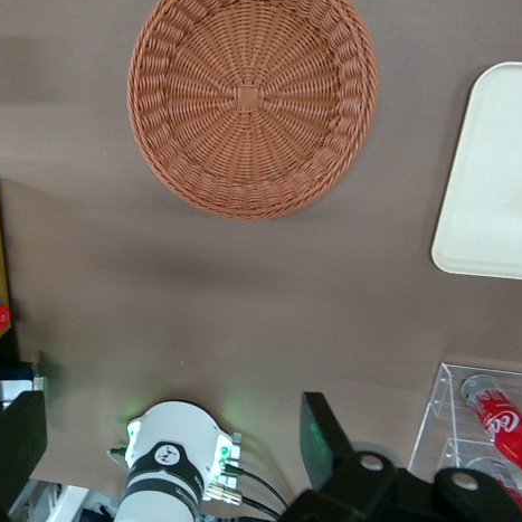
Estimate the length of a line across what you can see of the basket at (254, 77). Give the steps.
Physical span ≈ 29.0 cm
Edge pixels: (129, 102), (375, 102)
Span in pixels = 375 − 129 = 246 px
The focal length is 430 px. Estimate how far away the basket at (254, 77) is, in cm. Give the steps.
Distance = focal length × physical span ÷ span in pixels = 430 × 29.0 ÷ 246 = 50.7 cm
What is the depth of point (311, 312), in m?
0.659
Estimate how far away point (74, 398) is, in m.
0.793
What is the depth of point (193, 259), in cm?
65.7
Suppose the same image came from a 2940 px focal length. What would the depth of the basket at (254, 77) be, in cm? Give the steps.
Distance = focal length × physical span ÷ span in pixels = 2940 × 29.0 ÷ 246 = 346.6 cm
